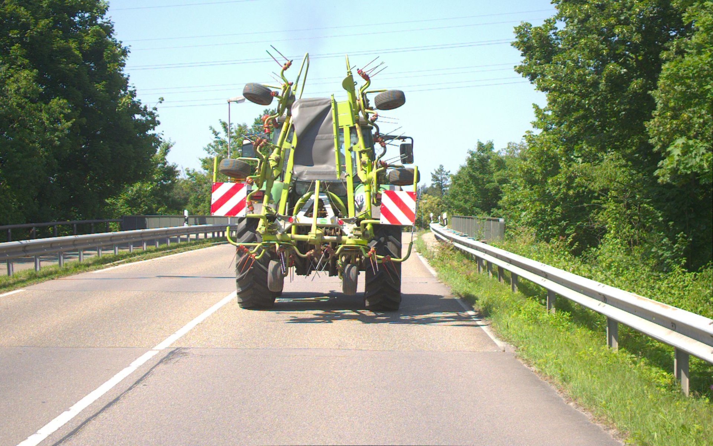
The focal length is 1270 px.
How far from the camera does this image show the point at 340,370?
38.0 feet

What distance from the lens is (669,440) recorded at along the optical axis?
7.76 meters

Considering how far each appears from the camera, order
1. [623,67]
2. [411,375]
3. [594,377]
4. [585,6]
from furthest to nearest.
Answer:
[585,6]
[623,67]
[411,375]
[594,377]

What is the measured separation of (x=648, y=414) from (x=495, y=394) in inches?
75.8

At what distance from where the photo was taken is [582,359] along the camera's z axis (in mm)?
11639

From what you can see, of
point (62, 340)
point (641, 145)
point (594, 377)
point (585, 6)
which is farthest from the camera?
point (641, 145)

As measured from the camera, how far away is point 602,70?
26957 millimetres

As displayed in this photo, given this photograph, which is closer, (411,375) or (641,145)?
(411,375)

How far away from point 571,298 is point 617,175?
16790 mm

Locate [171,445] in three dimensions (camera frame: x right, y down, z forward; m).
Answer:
(-1.16, 1.42, 8.06)

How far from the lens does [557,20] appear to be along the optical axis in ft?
94.0

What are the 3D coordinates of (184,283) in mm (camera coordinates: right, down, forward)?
(-3111, 1182, 23343)

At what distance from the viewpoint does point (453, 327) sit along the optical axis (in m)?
15.9

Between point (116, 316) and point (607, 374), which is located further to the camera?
point (116, 316)

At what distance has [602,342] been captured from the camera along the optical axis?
42.0 ft

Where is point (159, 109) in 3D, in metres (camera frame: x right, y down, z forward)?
(-7.78, -4.32, 51.00)

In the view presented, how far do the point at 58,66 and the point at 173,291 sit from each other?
83.9ft

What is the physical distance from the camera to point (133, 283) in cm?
2324

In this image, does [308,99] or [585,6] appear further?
[585,6]

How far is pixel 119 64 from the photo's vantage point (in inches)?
1906

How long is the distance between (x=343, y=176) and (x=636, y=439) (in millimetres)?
7341

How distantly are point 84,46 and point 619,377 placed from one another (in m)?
38.4

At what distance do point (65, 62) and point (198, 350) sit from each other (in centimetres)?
3496
